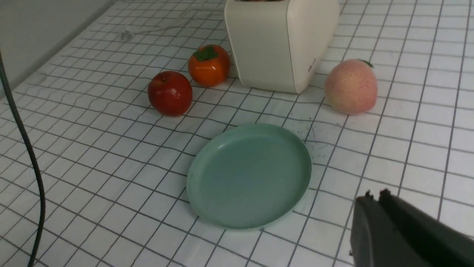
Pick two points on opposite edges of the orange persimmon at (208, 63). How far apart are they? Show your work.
True size ≈ 8.2 cm
Edge pixels: (200, 47), (218, 83)
Size in the image = √((218 − 200)² + (83 − 47)²) = 40 px
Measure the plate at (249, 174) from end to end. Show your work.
True size ≈ 18.7 cm
Edge pixels: (191, 206), (306, 148)
Size in the image = √((306 − 191)² + (206 − 148)²) = 129 px
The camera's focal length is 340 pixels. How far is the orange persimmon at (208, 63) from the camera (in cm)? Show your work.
Depth = focal length × true size ÷ size in the image = 340 × 8.2 ÷ 40 = 69.7 cm
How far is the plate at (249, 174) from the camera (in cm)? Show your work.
Depth = focal length × true size ÷ size in the image = 340 × 18.7 ÷ 129 = 49.3 cm
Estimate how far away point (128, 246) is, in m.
0.472
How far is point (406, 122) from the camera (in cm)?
50.0
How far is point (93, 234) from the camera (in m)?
0.501
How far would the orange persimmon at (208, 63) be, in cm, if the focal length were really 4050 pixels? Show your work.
Depth = focal length × true size ÷ size in the image = 4050 × 8.2 ÷ 40 = 830.2 cm
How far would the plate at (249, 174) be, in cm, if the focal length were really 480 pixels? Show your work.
Depth = focal length × true size ÷ size in the image = 480 × 18.7 ÷ 129 = 69.6 cm
